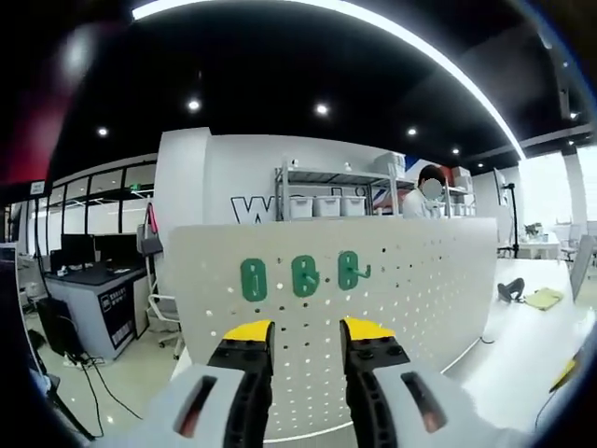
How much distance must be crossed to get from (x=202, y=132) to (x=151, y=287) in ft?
6.749

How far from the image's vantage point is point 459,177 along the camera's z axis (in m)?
3.614

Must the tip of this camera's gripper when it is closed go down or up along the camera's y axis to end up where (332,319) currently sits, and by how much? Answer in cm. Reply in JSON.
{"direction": "down", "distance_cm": 5.5}

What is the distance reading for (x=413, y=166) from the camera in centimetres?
349.9

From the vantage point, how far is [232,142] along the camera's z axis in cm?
251.6

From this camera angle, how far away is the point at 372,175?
2480 millimetres

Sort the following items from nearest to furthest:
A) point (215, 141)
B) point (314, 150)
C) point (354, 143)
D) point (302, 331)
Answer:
point (302, 331)
point (215, 141)
point (314, 150)
point (354, 143)

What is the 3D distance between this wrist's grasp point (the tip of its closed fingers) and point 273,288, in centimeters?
7.5

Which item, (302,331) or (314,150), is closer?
(302,331)

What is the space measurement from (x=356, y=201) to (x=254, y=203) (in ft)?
4.358

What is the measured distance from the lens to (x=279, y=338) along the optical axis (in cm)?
19.3

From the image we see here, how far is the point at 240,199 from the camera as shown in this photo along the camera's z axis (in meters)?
2.521

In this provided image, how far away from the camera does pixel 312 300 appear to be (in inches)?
8.05

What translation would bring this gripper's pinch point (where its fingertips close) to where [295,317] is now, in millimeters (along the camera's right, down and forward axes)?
(-7, 46, 75)

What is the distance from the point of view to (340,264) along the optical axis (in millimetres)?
214

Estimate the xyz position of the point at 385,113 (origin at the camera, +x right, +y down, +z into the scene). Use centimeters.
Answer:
(132.0, -184.8, 258.5)

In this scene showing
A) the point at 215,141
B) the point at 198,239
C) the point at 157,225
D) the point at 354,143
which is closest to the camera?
the point at 198,239

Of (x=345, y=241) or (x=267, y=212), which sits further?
(x=267, y=212)

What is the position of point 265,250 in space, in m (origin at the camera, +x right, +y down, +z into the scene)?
(-0.038, 0.022, 0.192)

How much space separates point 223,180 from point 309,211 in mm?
1265

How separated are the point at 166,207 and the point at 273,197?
1.442 m

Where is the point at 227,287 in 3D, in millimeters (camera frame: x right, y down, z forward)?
(-76, 59, 181)

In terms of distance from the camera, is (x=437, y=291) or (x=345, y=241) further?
(x=437, y=291)

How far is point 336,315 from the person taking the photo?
0.212m

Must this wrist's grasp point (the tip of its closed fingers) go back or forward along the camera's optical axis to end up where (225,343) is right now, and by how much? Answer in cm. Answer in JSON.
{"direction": "back", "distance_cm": 4.7}

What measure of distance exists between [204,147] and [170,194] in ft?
2.402

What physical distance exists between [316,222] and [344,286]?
0.079 metres
